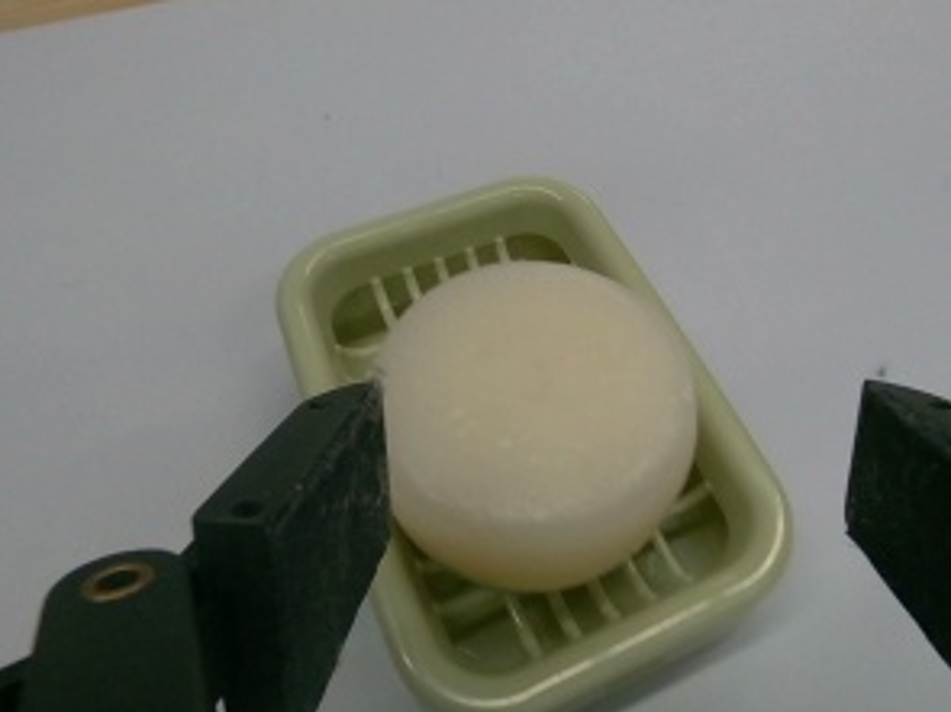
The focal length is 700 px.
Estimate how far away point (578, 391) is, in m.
0.135
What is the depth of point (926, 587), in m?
0.084
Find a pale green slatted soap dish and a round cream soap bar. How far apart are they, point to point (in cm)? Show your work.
Pale green slatted soap dish: at (733, 594), depth ≈ 13.4 cm
Round cream soap bar: at (539, 420), depth ≈ 13.3 cm
Gap in the image plane ≈ 5.0 cm
Depth gap = 13.4 − 13.3 = 0.1 cm
Distance = √(gap in the image plane² + depth gap²) = √(5.0² + 0.1²) = 5.0 cm
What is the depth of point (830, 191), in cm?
23.1
